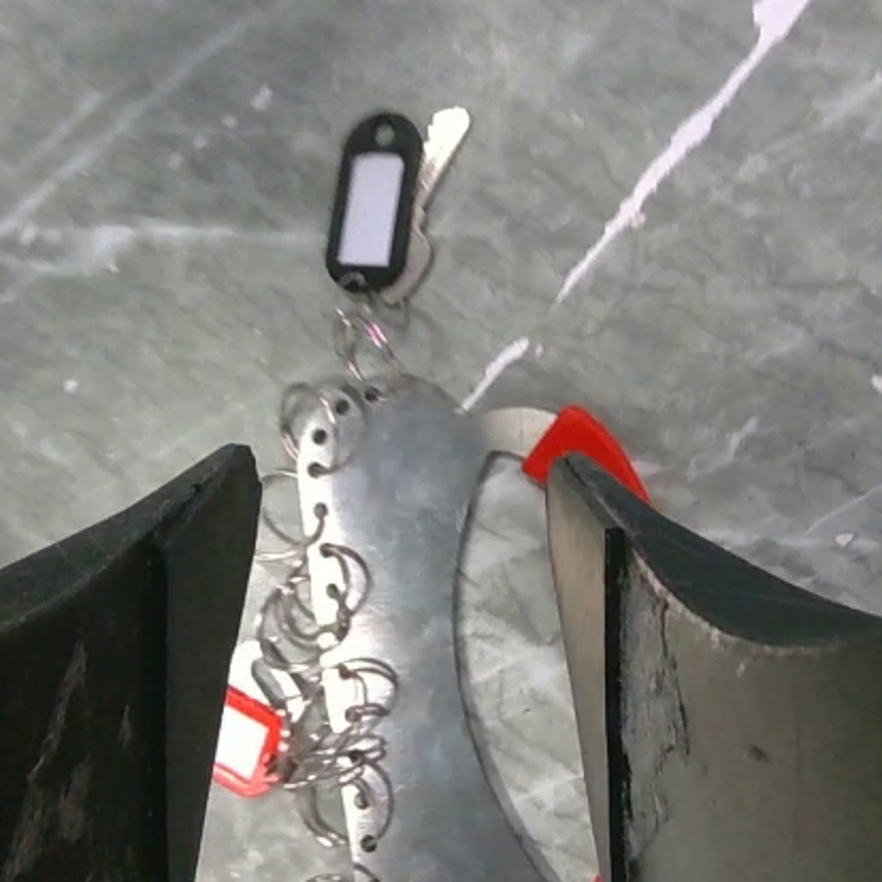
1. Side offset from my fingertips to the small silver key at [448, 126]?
0.7 cm to the right.
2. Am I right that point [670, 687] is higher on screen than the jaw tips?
No.
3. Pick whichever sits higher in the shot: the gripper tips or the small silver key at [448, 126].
The small silver key at [448, 126].
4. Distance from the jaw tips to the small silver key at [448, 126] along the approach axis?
Approximately 10.4 cm.
